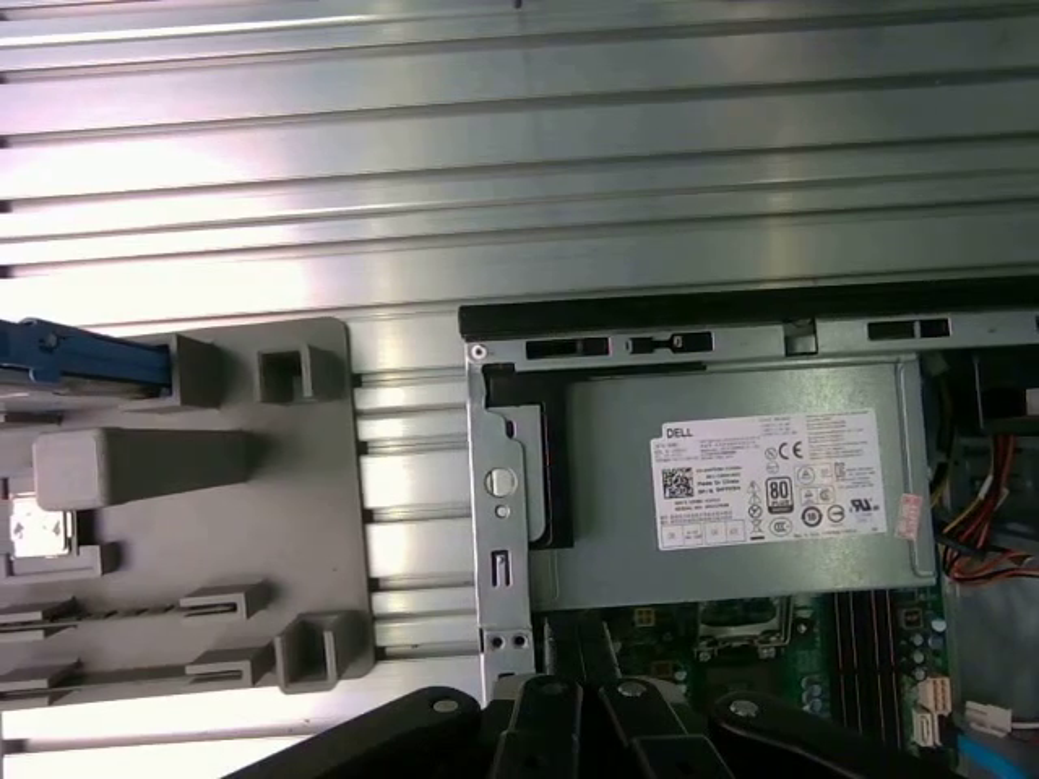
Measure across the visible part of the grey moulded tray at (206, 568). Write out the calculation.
Real span ~ 19.8 cm
Edges: (162, 336), (187, 690)
Span in pixels = sqrt((187 - 162)**2 + (690 - 336)**2) = 355 px
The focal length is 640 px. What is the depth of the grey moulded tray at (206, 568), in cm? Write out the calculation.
Depth = focal length * real span / span in pixels = 640 * 19.8 / 355 = 35.7 cm
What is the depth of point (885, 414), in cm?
21.5
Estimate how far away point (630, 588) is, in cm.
21.4
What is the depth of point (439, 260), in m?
0.378
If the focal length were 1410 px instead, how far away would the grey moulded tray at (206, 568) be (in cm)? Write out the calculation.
Depth = focal length * real span / span in pixels = 1410 * 19.8 / 355 = 78.6 cm
